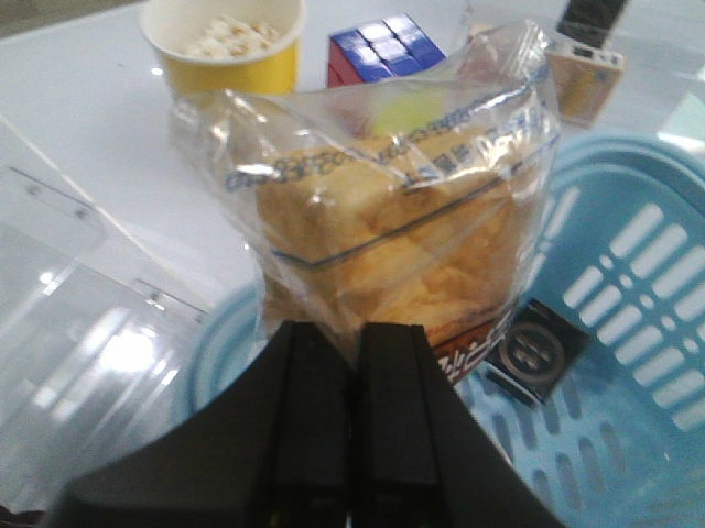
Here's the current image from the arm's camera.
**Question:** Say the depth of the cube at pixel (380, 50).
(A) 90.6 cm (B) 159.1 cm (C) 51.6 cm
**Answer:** C

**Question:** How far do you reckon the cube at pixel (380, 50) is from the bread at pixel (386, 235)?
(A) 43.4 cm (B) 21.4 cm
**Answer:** A

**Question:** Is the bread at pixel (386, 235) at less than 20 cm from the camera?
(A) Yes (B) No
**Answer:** A

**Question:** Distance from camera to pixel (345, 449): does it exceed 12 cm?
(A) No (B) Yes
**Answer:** A

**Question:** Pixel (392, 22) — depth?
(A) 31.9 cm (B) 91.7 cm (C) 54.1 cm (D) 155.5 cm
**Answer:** C

